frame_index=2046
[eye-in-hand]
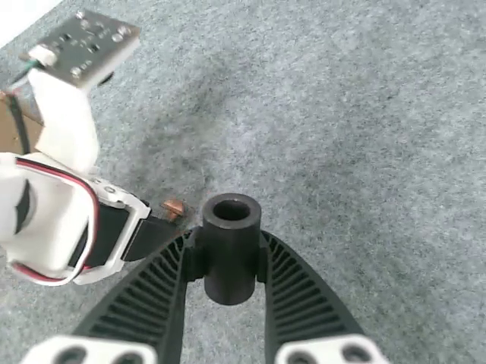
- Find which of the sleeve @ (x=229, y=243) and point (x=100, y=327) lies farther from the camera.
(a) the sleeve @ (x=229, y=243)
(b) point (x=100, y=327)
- (a) the sleeve @ (x=229, y=243)
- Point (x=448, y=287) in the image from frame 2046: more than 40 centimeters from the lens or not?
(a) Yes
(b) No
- (b) No
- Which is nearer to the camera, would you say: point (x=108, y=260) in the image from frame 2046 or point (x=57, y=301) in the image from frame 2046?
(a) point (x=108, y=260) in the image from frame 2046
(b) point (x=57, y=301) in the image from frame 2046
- (a) point (x=108, y=260) in the image from frame 2046
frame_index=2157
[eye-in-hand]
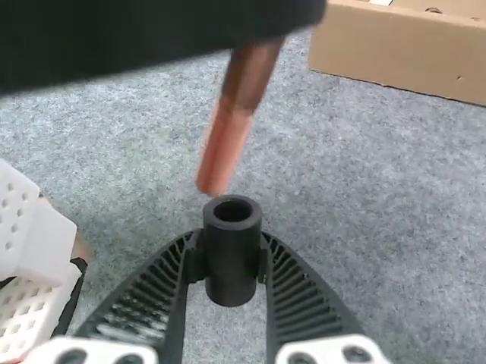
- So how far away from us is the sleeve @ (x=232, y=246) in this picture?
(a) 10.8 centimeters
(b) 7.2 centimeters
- (a) 10.8 centimeters
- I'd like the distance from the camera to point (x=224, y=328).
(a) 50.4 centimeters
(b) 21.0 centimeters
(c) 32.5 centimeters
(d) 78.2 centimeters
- (b) 21.0 centimeters
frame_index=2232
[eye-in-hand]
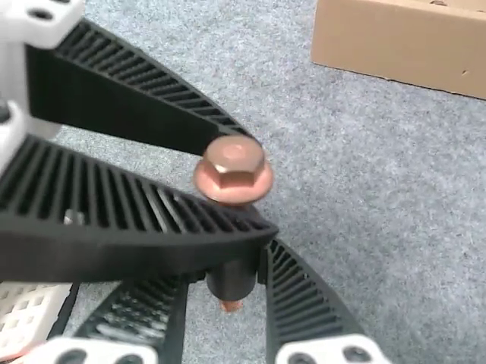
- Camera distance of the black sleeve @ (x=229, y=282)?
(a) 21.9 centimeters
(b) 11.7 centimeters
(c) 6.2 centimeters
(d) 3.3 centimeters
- (b) 11.7 centimeters
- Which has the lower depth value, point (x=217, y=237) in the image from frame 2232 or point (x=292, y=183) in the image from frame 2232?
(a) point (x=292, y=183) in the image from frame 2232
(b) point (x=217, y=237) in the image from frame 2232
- (b) point (x=217, y=237) in the image from frame 2232
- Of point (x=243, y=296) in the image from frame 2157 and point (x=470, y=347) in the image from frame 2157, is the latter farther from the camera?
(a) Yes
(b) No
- (a) Yes
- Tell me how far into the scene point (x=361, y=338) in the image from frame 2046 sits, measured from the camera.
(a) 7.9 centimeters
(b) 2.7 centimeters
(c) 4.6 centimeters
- (a) 7.9 centimeters
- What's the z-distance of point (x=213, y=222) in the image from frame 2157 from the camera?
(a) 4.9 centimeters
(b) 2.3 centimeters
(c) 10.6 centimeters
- (c) 10.6 centimeters
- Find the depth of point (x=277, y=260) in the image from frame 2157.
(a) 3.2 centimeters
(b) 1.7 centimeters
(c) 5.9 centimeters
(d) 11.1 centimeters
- (d) 11.1 centimeters
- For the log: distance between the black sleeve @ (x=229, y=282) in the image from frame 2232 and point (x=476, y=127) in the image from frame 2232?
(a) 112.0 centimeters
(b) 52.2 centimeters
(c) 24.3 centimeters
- (c) 24.3 centimeters
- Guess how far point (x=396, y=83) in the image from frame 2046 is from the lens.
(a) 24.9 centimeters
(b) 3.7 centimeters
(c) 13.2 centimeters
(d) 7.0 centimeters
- (a) 24.9 centimeters
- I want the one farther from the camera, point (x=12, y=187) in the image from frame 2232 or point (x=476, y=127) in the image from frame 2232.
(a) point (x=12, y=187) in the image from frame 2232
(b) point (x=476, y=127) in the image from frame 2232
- (b) point (x=476, y=127) in the image from frame 2232
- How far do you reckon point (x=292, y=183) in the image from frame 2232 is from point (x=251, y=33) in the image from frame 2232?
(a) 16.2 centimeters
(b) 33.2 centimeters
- (a) 16.2 centimeters
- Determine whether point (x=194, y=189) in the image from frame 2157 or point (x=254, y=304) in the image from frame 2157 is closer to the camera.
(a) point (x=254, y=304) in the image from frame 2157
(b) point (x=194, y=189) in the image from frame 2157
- (a) point (x=254, y=304) in the image from frame 2157
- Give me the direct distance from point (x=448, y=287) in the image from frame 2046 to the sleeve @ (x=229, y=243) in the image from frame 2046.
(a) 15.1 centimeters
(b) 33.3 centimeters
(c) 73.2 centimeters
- (a) 15.1 centimeters
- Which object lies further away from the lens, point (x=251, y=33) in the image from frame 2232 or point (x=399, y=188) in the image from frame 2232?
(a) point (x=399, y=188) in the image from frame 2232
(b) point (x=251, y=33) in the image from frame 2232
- (b) point (x=251, y=33) in the image from frame 2232
